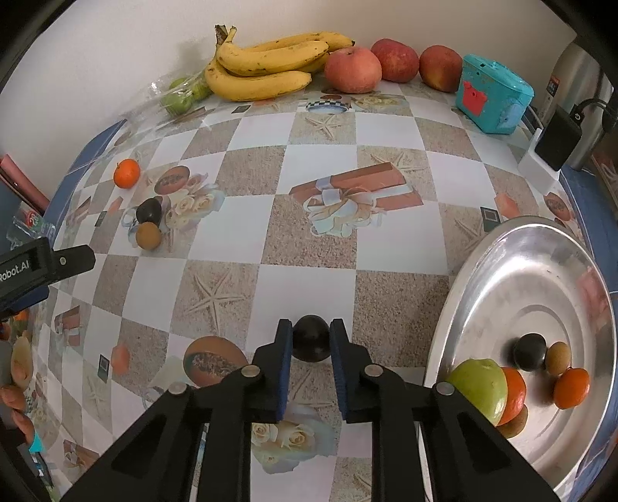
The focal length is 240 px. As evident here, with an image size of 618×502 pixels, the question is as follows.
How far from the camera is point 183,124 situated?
0.27 m

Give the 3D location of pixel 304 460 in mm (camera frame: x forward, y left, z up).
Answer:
(110, 2, -121)

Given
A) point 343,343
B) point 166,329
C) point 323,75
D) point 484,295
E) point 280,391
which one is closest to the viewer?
point 280,391

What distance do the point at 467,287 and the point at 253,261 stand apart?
141 mm

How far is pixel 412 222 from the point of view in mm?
160

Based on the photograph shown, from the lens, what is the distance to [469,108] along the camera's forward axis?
0.626 ft

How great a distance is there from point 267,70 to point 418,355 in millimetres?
341

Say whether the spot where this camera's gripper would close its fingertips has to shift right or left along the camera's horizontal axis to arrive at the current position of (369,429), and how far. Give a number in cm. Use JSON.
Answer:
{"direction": "right", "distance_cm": 3.6}

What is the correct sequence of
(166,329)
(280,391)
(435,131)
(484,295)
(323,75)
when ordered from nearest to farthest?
(280,391) < (484,295) < (166,329) < (435,131) < (323,75)

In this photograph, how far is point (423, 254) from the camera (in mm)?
150

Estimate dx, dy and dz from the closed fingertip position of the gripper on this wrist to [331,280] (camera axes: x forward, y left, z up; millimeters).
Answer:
(24, -14, 27)

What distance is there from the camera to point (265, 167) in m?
0.20

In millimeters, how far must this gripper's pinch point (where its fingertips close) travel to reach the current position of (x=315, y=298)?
26

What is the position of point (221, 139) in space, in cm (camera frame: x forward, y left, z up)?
(22.9, 9.7, 14.2)

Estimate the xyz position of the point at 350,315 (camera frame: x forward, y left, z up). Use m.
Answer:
(0.143, -0.027, -0.031)

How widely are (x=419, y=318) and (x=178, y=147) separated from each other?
1.040 ft

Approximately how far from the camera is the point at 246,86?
0.24m

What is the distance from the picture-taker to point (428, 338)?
130 millimetres

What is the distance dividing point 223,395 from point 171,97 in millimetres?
400

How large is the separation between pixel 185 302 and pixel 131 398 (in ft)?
0.34

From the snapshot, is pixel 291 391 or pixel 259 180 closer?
pixel 291 391

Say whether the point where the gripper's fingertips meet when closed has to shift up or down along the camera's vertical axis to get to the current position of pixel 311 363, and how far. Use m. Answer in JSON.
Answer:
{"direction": "down", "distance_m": 0.023}

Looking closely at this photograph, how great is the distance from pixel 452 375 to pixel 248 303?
13.1cm

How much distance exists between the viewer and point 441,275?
144mm

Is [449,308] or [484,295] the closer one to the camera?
[449,308]

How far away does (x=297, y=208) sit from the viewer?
0.18 meters

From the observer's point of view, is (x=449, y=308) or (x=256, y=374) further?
(x=449, y=308)
